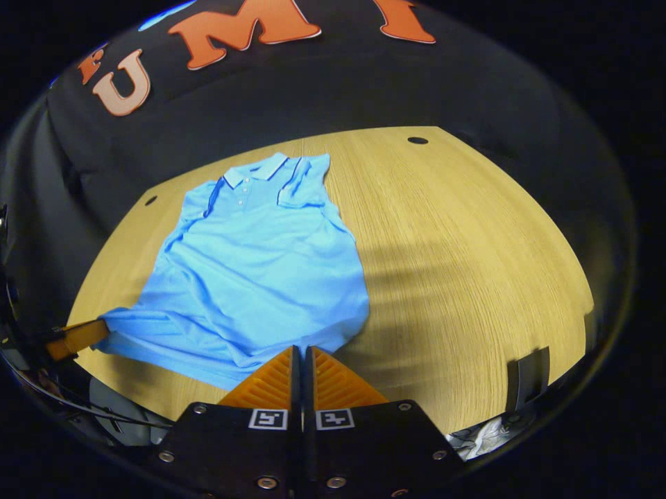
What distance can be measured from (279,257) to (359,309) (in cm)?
12.5

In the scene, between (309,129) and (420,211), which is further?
(309,129)

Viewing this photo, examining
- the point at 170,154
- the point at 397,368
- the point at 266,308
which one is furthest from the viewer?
the point at 170,154

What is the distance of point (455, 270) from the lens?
229mm

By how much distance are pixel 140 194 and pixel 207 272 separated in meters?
0.732

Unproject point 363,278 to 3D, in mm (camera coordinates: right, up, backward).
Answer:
(33, -35, -239)

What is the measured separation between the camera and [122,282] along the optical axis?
28.7 centimetres

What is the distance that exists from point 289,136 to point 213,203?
352 millimetres

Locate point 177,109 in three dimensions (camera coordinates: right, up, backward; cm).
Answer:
(-42.3, 47.4, -39.7)

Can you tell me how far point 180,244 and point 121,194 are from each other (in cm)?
65.5

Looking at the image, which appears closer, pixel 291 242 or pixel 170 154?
pixel 291 242

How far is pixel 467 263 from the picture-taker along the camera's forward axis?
0.761 ft

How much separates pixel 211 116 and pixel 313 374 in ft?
2.311

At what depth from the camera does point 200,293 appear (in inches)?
9.35

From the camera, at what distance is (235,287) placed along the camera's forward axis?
24.5cm

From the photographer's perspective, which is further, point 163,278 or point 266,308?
point 163,278

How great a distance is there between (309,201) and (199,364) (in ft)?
0.965

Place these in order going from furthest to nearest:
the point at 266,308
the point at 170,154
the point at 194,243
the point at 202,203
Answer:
the point at 170,154 > the point at 202,203 > the point at 194,243 > the point at 266,308

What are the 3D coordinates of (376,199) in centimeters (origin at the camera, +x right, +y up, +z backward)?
(6.9, 8.9, -33.6)

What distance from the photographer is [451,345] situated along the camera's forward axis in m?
0.173

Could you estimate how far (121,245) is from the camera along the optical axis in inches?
15.20

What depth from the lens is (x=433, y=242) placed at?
0.261m

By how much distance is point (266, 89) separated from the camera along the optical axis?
0.416 meters
